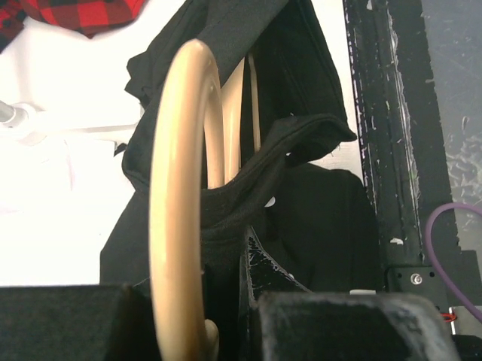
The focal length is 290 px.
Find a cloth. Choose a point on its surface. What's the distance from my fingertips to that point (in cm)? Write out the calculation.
Where the fingertips would meet: at (228, 232), depth ≈ 14.8 cm
Cloth: at (89, 18), depth ≈ 43.8 cm
Ahead = object depth - fingertip depth = 43.8 - 14.8 = 29.0 cm
Right of the fingertips ≈ -22.7 cm
Down from the fingertips ≈ -27.4 cm
Straight-line distance = sqrt(ahead^2 + right^2 + down^2) = sqrt(29.0^2 + (-22.7)^2 + (-27.4)^2) = 45.9 cm
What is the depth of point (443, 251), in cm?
36.8
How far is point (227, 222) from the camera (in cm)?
8.8
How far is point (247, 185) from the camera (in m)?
0.09
